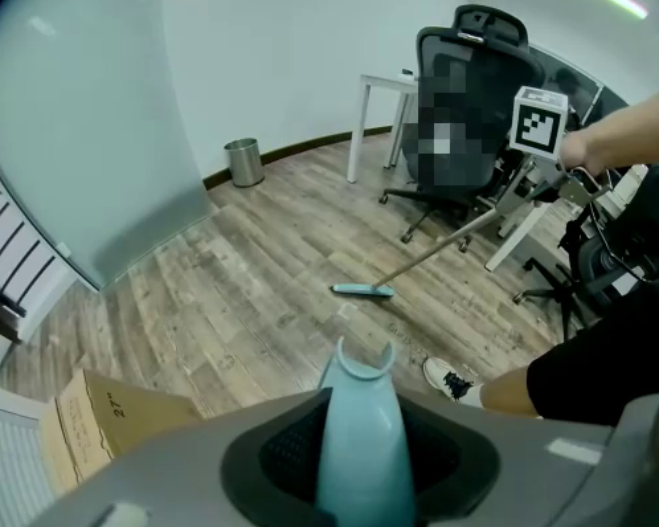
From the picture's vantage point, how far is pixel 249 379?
2.067 ft

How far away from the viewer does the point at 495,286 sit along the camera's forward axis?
907 millimetres

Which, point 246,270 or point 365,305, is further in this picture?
point 246,270

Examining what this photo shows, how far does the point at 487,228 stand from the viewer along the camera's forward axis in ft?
4.143

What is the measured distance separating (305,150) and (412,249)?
4.806 ft

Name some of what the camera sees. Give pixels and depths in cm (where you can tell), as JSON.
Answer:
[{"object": "pale blue dustpan handle", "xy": [363, 470]}, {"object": "metal bin", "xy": [244, 162], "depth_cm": 129.8}]

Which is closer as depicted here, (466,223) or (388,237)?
(388,237)

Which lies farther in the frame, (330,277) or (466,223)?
(466,223)

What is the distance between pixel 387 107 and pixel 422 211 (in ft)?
6.062

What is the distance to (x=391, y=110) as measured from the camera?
2250 millimetres

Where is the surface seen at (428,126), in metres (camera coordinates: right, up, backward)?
(0.427, 0.646, -0.769)

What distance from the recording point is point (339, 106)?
1.756m

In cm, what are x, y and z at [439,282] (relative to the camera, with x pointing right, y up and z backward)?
(56.2, -8.8, -91.6)

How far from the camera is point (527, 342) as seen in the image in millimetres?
683

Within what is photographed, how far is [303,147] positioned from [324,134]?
27.9 centimetres

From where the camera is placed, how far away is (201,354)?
680mm

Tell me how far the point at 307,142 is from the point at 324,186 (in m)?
0.730

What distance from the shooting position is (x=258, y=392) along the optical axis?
0.601 meters
